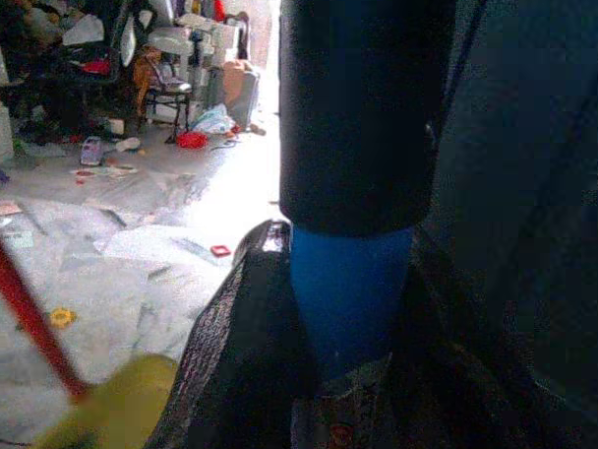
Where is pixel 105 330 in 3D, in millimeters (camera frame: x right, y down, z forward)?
(-554, 303, 1150)

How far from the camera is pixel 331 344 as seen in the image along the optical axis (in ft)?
0.22

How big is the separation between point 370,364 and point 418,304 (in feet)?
0.04

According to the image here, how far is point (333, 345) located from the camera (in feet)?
0.22

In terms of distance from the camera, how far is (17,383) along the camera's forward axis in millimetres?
956

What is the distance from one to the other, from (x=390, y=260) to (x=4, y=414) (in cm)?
113.7

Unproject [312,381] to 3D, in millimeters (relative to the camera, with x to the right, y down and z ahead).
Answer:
(2, 27, 69)

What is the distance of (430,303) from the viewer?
62 mm

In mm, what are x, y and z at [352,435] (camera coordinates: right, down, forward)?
(10, 38, 73)

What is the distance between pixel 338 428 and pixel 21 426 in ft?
3.55

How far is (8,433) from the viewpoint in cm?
85.7

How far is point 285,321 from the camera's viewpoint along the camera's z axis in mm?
63

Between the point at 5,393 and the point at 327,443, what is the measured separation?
3.761ft

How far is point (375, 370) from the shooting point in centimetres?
6.9

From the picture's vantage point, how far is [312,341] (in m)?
0.07

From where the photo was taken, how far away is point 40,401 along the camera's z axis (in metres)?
0.93

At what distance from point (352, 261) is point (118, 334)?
124.7cm
